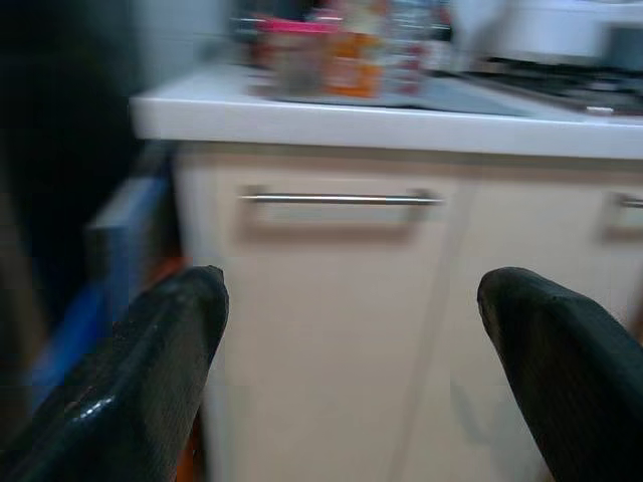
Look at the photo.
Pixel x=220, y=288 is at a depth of 3.7 inches.
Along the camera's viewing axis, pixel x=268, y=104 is 15.4 inches out.
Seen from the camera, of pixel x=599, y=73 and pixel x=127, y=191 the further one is pixel x=599, y=73.
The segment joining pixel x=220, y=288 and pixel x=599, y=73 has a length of 39.2 inches.
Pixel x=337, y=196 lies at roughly 17.2 inches from the camera.
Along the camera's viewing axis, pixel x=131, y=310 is 2.9 inches out.
